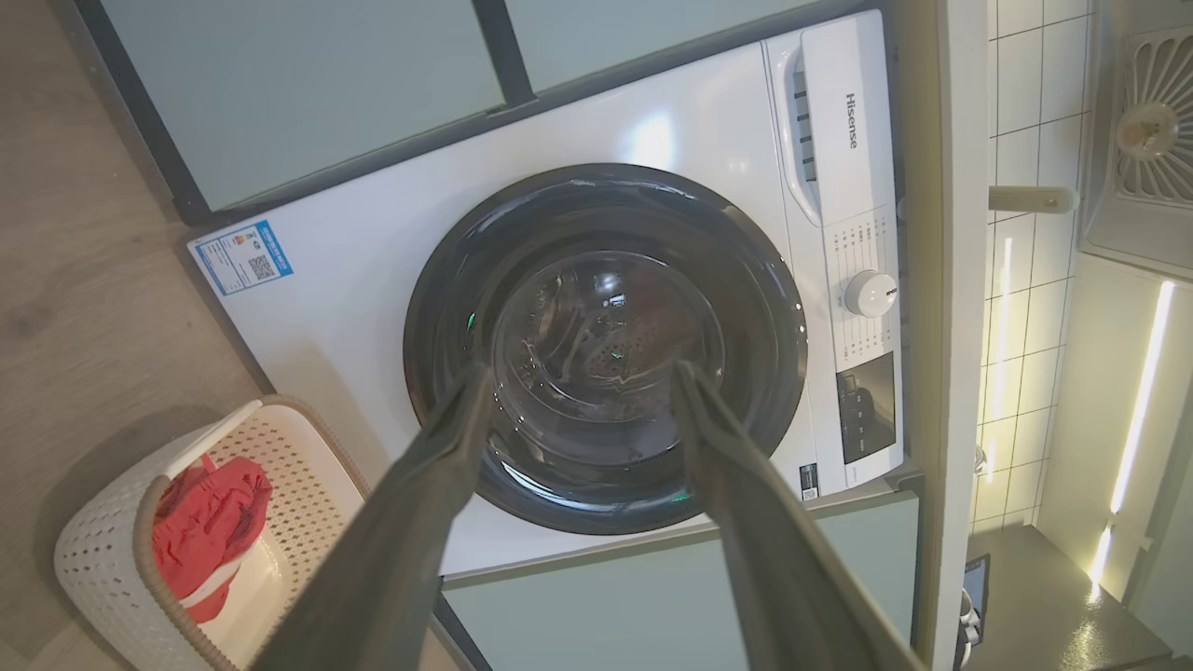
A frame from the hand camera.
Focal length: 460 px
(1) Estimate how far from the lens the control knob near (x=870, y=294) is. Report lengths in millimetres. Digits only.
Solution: 524
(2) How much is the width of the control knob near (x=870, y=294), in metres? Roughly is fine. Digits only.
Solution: 0.06
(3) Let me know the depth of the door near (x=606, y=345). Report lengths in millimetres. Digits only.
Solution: 582
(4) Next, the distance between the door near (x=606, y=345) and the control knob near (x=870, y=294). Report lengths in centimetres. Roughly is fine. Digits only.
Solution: 31
